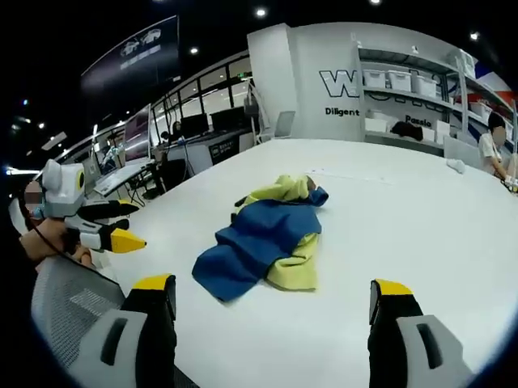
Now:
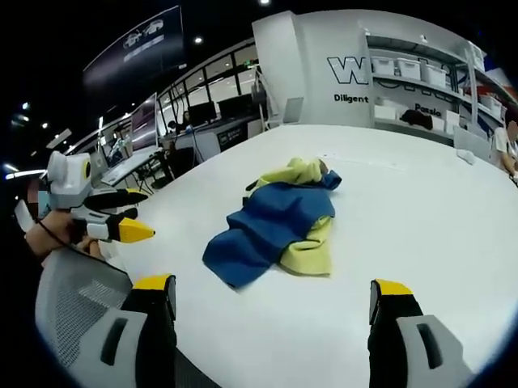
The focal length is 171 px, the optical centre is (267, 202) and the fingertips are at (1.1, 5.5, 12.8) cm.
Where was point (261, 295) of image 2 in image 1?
[250, 309]
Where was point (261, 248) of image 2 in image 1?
[248, 264]
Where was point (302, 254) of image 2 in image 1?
[288, 270]
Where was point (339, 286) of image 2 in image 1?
[326, 300]
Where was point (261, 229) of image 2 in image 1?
[249, 245]
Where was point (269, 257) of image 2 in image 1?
[256, 273]
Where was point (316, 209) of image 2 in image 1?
[303, 227]
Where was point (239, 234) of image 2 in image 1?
[228, 250]
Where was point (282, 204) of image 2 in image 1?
[270, 222]
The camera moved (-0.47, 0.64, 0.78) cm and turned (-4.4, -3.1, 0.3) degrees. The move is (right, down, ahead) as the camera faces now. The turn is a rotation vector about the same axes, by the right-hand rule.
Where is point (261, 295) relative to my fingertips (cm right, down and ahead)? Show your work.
Match in image 1: (250, 309)
Lens distortion: too large to triangulate
Depth ~ 18.3 cm
Right of the camera ~ -0.7 cm
Down from the camera ~ 11.2 cm
From the fingertips = (right, down, depth) - fingertips = (-0.7, 11.2, 18.3) - (1.1, 5.5, 12.8) = (-1.8, 5.7, 5.5) cm
Would closing now pinch that exact spot? no
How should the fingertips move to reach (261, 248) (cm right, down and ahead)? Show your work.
Match in image 1: (248, 264)
Lens distortion: small
Corrected for the turn = (248, 264) rotated by (4.4, 3.1, -0.3) degrees = (258, 249)
Shift in x = 258 - 261 = -3 px, too small to triangulate
Depth ~ 22.0 cm
Right of the camera ~ -0.9 cm
Down from the camera ~ 6.1 cm
From the fingertips = (right, down, depth) - fingertips = (-0.9, 6.1, 22.0) - (1.1, 5.5, 12.8) = (-2.0, 0.6, 9.2) cm
Would closing now pinch that exact spot? no
